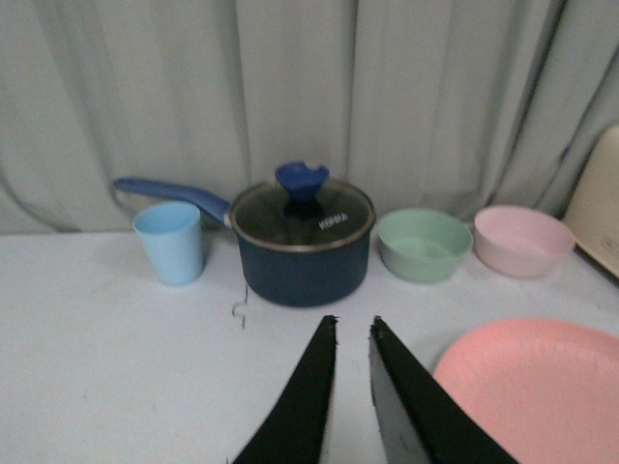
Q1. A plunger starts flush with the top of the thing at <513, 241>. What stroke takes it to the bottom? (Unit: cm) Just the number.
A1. 4.0

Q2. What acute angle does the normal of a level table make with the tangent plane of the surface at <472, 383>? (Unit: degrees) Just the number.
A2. 66

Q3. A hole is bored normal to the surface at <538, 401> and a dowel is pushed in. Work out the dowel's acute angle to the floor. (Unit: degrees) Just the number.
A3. 90

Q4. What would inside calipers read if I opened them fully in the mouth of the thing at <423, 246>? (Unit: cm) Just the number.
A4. 10.9

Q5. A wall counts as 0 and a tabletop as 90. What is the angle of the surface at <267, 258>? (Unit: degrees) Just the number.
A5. 8

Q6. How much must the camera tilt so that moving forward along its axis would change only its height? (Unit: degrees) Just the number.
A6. 58

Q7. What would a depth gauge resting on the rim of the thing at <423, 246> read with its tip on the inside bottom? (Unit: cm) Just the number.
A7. 4.2

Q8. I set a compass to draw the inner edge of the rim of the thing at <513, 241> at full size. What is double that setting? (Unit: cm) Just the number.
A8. 11.4

